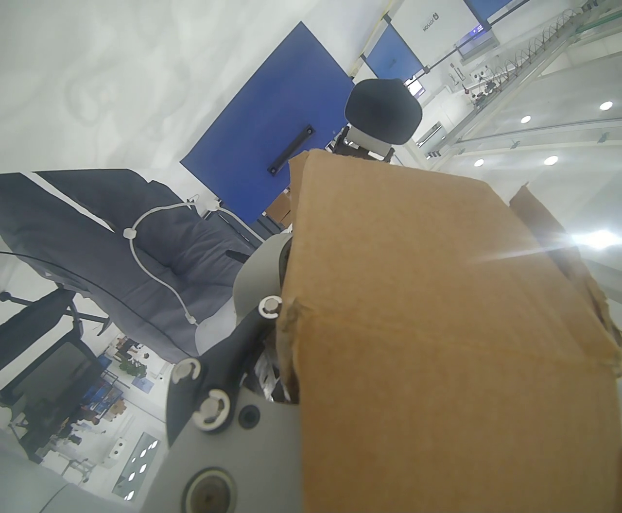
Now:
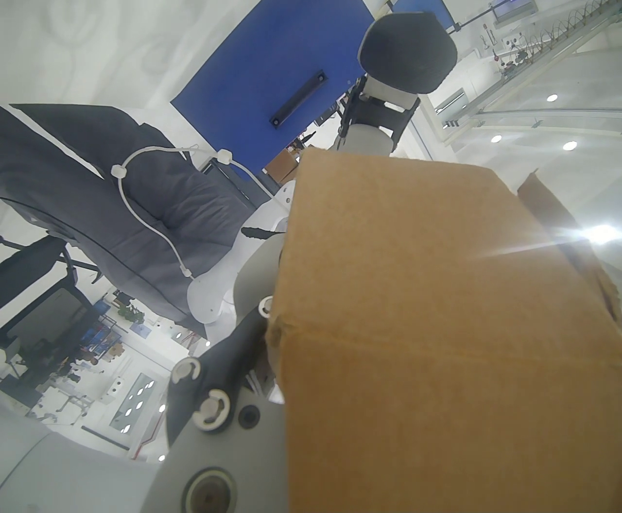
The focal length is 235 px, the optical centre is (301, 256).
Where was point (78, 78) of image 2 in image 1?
[103, 148]
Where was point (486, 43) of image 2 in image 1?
[455, 80]
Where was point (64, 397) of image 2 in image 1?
[64, 461]
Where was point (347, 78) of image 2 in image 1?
[332, 129]
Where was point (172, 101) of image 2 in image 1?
[181, 160]
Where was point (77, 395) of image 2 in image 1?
[77, 458]
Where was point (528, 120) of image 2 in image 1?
[506, 142]
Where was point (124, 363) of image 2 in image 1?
[126, 422]
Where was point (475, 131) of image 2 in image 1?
[457, 158]
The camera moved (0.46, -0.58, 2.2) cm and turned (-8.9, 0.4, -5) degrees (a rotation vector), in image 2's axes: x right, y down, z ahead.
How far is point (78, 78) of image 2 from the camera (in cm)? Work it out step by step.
Same point in image 1: (103, 148)
Lens distortion: too large to triangulate
Depth: about 21.1 cm
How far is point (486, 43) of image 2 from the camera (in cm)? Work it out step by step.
Same point in image 1: (455, 80)
Lens distortion: too large to triangulate
Depth: about 433.7 cm
